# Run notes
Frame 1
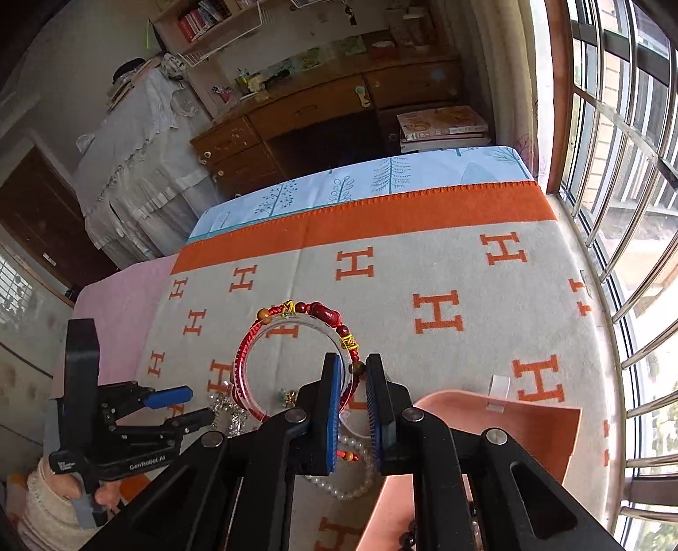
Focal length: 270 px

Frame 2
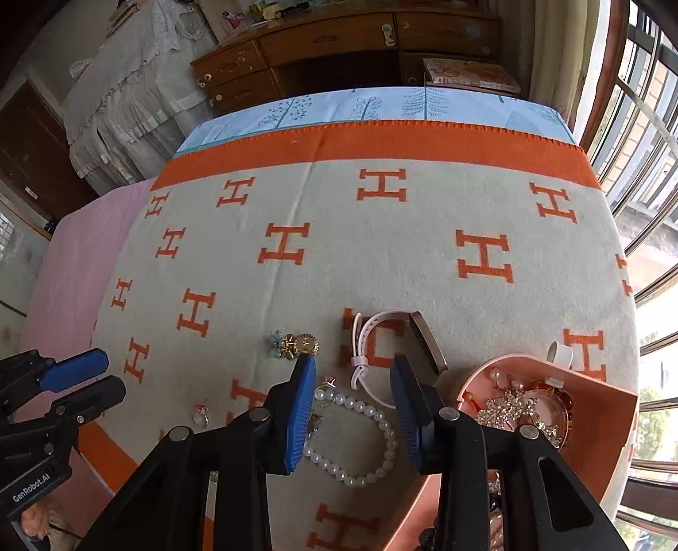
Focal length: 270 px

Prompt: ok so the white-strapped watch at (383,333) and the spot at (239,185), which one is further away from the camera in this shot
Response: The spot at (239,185).

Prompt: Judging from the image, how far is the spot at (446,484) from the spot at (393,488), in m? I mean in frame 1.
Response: Roughly 0.175 m.

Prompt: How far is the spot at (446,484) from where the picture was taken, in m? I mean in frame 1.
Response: Roughly 0.045 m.

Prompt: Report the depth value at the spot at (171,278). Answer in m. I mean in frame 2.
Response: Roughly 0.273 m.

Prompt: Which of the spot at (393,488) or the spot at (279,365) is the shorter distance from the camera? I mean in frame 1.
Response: The spot at (393,488).

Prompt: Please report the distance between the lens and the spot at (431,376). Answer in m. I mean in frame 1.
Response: Roughly 0.221 m.

